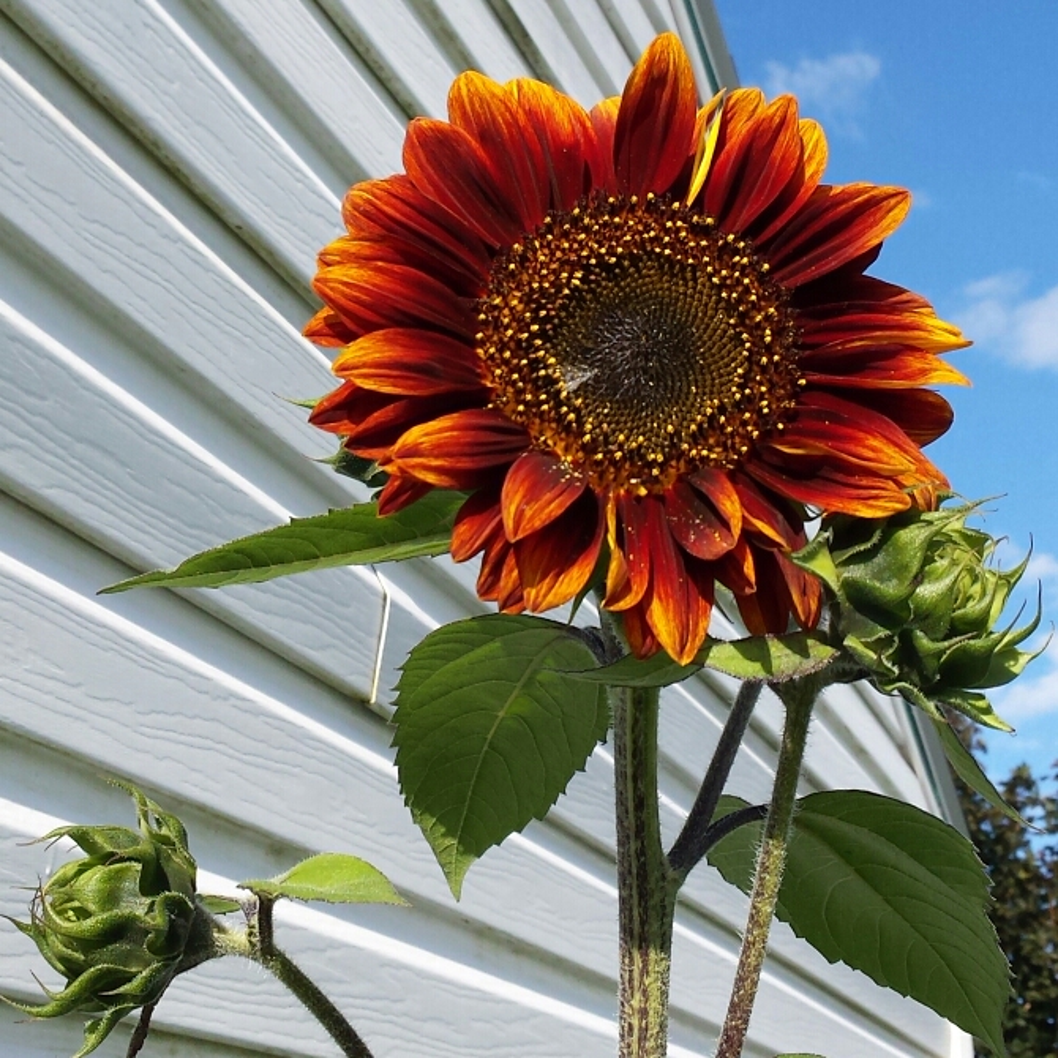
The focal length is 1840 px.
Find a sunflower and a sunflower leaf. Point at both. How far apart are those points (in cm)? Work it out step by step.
Sunflower: pixel (632, 348), depth: about 42.4 cm
Sunflower leaf: pixel (315, 545), depth: about 40.7 cm
Gap in the image plane: about 8.4 cm
Depth gap = 42.4 - 40.7 = 1.7 cm
Distance = sqrt(gap in the image plane^2 + depth gap^2) = sqrt(8.4^2 + 1.7^2) = 8.6 cm
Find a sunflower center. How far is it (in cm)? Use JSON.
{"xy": [638, 341], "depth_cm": 42.5}
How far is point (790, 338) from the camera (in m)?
0.429
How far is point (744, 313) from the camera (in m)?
0.429
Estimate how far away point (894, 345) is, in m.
0.421
